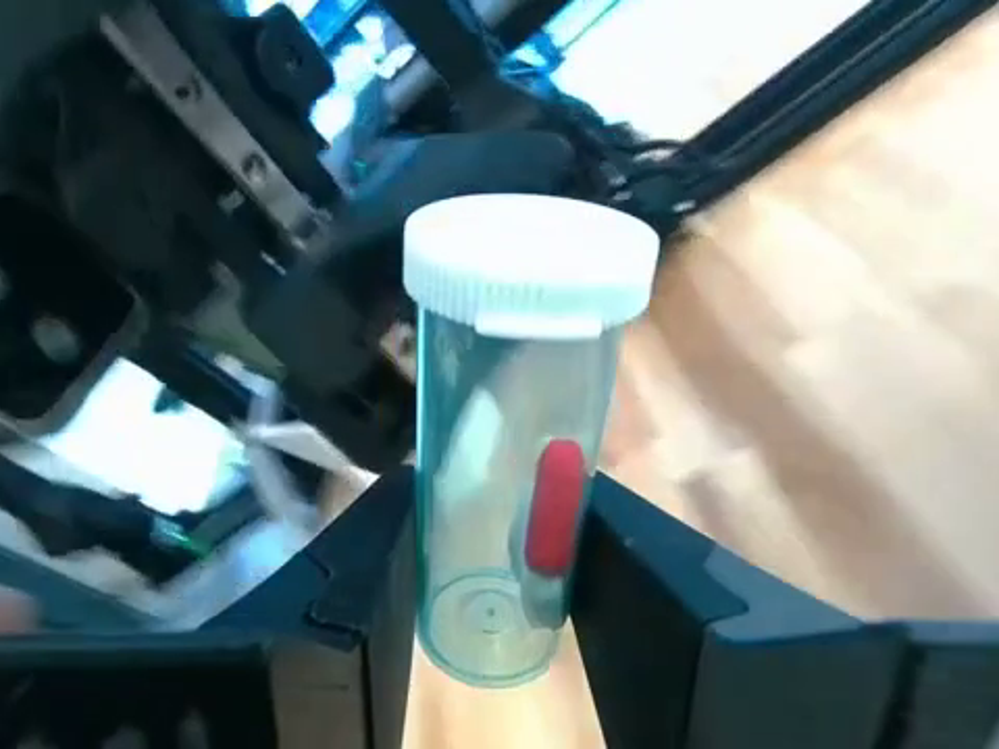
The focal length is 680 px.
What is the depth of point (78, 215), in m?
0.125
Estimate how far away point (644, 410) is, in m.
0.449
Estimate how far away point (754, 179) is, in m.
0.513
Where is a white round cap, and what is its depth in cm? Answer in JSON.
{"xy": [529, 267], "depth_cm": 6.9}
